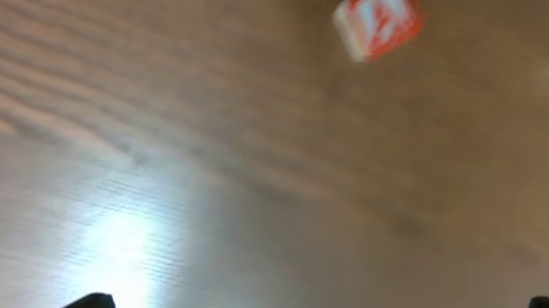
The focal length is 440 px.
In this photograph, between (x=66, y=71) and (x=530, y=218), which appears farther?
(x=530, y=218)

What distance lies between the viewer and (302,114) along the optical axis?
252 millimetres

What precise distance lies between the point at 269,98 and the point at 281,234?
0.270 ft

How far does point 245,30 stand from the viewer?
0.791 ft

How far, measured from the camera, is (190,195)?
0.848 ft

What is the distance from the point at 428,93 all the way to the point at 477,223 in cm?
9.3

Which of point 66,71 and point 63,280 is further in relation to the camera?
point 63,280

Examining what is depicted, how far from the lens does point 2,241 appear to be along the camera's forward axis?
0.849 feet

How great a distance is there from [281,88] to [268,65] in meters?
0.01

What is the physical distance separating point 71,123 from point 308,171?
0.13 meters

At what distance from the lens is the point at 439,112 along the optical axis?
255 mm

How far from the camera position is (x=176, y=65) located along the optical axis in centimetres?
24.3

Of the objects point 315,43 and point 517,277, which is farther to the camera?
point 517,277

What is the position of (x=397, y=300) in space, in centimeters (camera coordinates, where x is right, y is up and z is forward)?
(8.1, -9.7, 28.0)

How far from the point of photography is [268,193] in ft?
0.85

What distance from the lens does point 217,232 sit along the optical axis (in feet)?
0.87

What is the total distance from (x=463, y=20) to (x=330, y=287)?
0.18 metres

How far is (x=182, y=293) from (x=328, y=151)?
125 mm

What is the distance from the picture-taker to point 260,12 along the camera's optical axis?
239 mm

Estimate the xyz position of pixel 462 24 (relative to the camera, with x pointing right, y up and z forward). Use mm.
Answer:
(109, 75, 245)

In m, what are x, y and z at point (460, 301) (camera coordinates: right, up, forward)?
(0.126, -0.100, 0.283)
